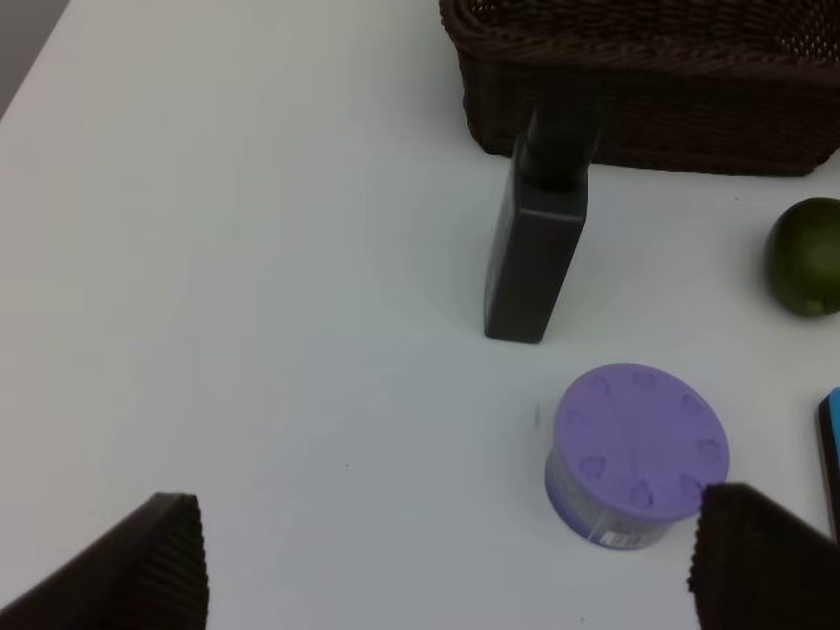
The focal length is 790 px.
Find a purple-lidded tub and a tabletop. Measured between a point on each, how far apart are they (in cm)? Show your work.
Purple-lidded tub: at (639, 453), depth ~ 34.6 cm
Tabletop: at (264, 263), depth ~ 46.3 cm
Gap in the image plane ~ 20.8 cm
Depth gap = 46.3 - 34.6 = 11.7 cm
Distance = sqrt(gap in the image plane**2 + depth gap**2) = sqrt(20.8**2 + 11.7**2) = 23.9 cm
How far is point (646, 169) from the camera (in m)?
0.535
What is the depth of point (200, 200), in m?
0.489
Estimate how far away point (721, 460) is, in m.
0.347
